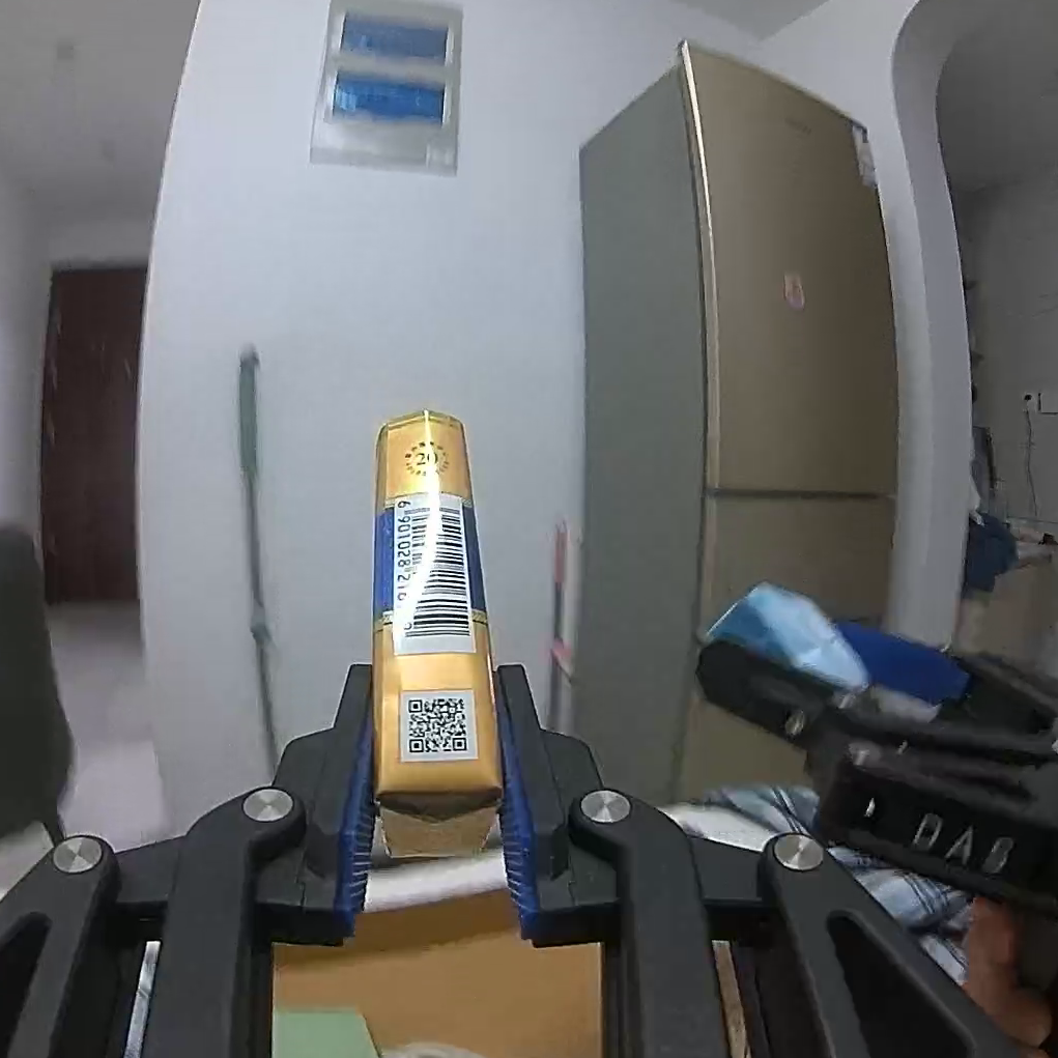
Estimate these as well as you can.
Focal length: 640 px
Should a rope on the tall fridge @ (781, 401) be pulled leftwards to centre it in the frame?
Yes
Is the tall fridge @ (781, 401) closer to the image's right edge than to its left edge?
Yes
